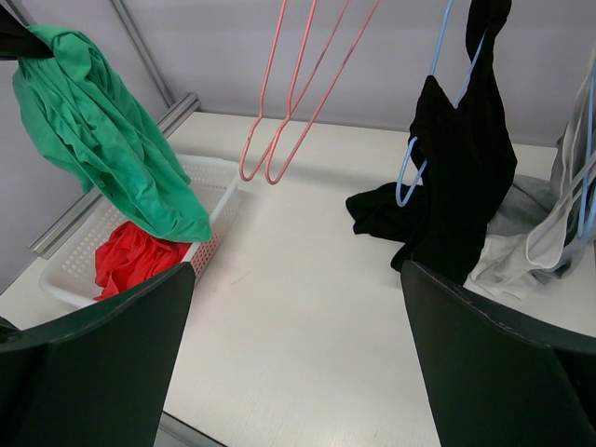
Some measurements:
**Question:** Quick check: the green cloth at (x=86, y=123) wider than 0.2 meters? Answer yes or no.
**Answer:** no

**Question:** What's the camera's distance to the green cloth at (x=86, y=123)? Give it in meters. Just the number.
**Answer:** 0.519

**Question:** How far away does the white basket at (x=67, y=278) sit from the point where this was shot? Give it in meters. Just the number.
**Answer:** 0.652

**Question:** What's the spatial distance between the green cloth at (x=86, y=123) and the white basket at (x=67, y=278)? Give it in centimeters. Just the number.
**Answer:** 29.9

